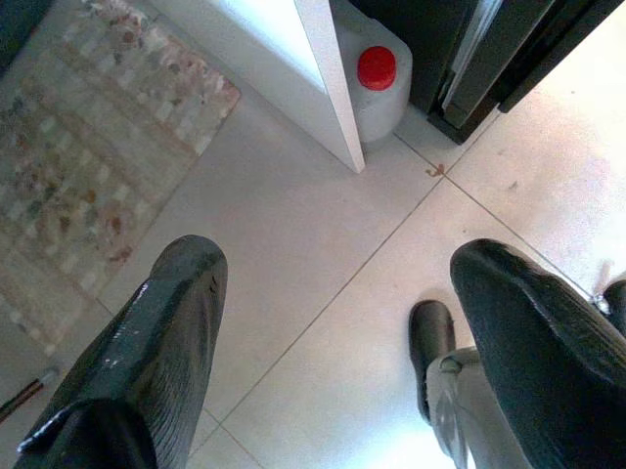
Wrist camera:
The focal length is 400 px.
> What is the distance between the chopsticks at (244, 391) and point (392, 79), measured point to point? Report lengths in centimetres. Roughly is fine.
Not found.
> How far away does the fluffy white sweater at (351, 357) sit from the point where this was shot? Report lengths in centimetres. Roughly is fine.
No fluffy white sweater in this image.
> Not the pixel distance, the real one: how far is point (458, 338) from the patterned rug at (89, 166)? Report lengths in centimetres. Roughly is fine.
About 74cm.
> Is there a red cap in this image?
Yes.
